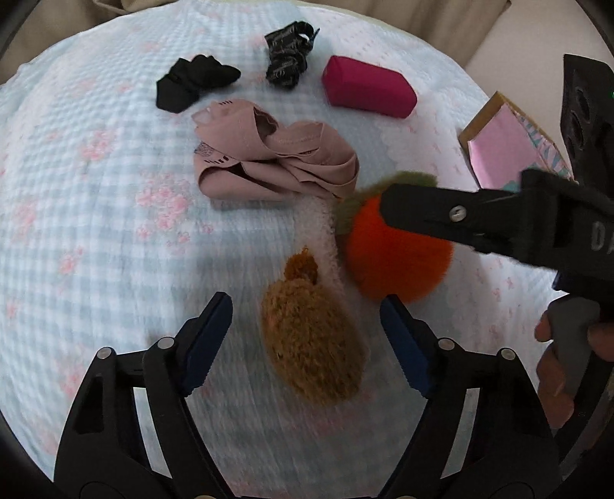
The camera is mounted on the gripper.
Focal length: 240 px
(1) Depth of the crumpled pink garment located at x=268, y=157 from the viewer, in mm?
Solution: 144 millimeters.
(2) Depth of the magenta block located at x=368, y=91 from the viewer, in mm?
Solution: 210 millimeters.
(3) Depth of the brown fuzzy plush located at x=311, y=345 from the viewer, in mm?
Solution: 110 millimeters.
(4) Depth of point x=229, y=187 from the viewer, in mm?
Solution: 142 millimeters.
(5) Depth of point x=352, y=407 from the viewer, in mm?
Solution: 126 millimeters.
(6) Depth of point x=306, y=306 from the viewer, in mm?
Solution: 118 millimeters.
